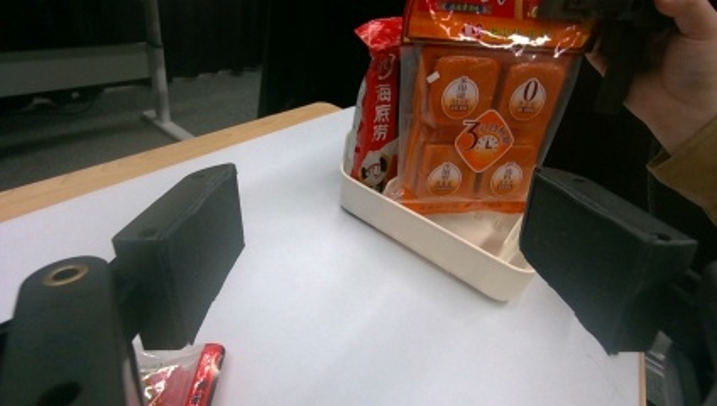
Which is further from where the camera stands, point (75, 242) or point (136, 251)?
point (75, 242)

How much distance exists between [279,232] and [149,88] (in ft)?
7.159

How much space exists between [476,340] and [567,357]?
0.270 feet

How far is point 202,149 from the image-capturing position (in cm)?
48.4

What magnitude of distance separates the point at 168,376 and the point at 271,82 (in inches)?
56.27

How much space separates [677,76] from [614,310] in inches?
14.18

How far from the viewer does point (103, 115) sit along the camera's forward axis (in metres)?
1.787

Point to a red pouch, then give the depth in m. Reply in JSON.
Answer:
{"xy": [377, 110], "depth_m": 0.359}

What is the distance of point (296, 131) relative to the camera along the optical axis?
574mm

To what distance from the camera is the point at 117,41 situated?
1.701 metres

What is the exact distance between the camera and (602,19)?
1.042ft

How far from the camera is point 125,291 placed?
0.199 ft

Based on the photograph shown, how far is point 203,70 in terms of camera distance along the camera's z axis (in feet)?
7.703

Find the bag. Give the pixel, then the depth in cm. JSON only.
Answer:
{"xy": [481, 119], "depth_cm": 34.2}

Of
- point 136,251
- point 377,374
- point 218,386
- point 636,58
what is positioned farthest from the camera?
point 636,58

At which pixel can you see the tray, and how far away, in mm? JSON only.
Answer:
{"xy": [440, 246], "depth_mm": 354}

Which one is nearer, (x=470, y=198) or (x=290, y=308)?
(x=290, y=308)

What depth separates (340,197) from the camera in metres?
0.416

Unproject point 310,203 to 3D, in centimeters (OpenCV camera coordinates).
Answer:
(-5.5, 0.0, 42.2)

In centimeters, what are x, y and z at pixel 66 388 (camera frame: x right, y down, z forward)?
(-3.4, 2.2, 4.3)
